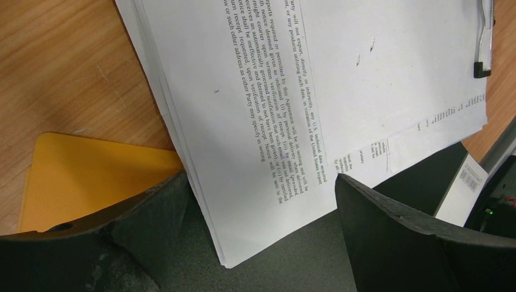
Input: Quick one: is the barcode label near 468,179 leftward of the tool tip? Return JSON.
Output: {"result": false}
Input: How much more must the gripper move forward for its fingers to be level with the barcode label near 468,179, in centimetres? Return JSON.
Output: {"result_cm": 6.6}
